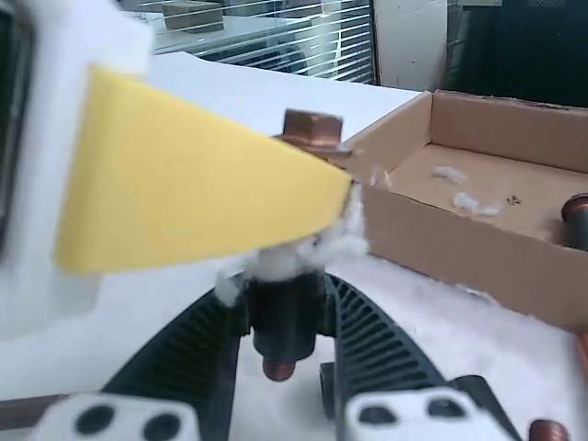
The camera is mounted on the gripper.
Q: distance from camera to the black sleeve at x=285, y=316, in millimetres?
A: 116
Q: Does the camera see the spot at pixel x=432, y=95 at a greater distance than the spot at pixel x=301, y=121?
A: Yes.
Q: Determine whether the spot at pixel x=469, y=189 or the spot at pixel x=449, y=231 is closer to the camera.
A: spot at pixel x=449, y=231
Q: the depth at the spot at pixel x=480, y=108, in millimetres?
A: 300
